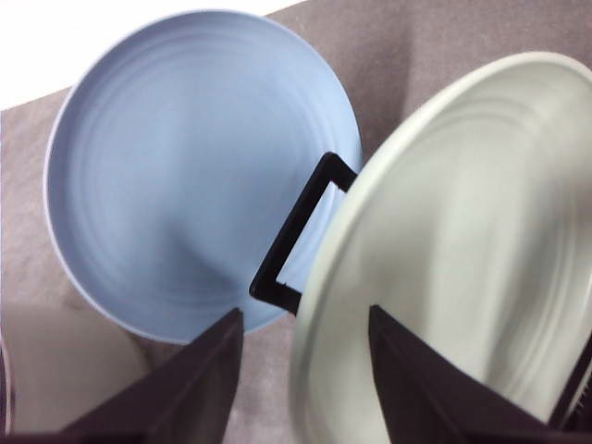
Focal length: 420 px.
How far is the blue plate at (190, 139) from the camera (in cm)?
23.9
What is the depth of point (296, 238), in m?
0.271
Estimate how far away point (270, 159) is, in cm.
28.4
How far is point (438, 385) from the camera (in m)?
0.082
